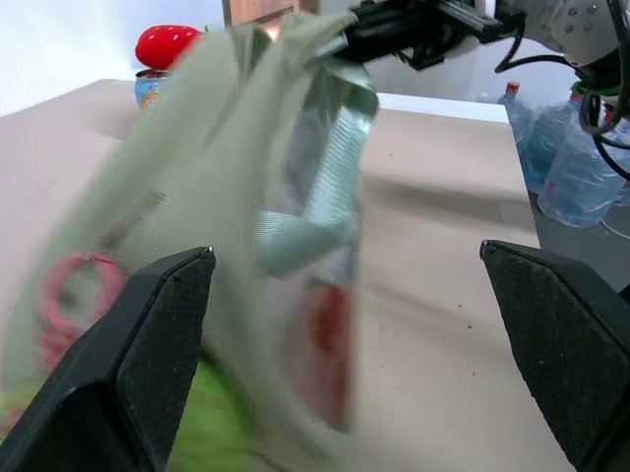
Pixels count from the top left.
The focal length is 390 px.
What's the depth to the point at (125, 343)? 6.1 cm
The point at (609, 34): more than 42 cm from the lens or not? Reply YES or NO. NO
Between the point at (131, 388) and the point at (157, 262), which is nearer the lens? the point at (131, 388)
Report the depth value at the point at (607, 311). 6.4 cm
